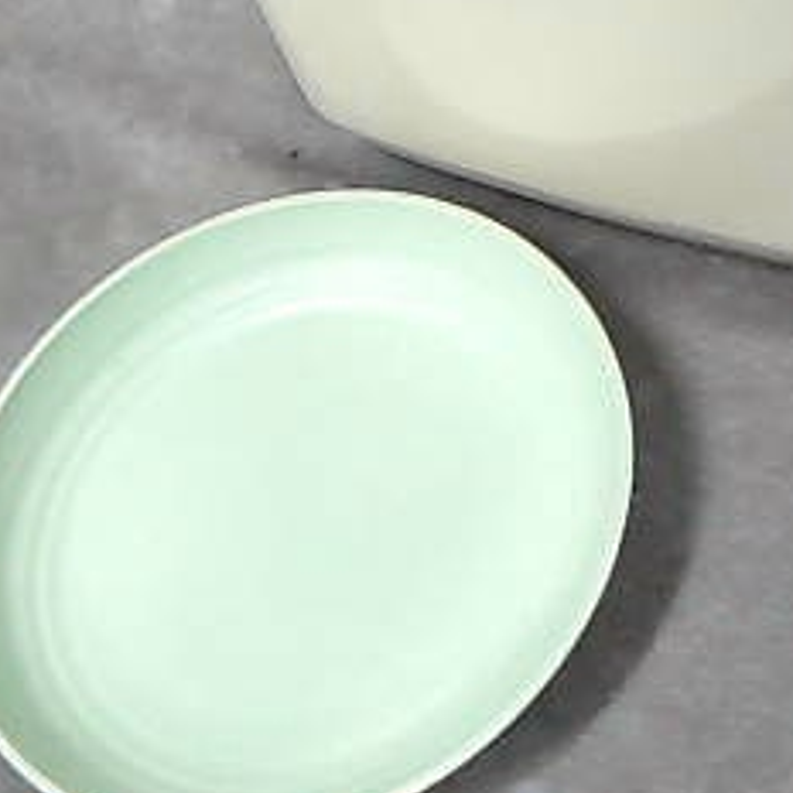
**Question:** Tell me how wide the mint-green plate at <292, 504> is. I need it in centimeters. Use a full sentence.
**Answer:** Edge to edge, the mint-green plate at <292, 504> spans 19.6 cm.

**Question:** Depth reading at the mint-green plate at <292, 504> in centimeters? Use a full sentence.
**Answer:** The camera sees the mint-green plate at <292, 504> at a depth of 43.6 cm.

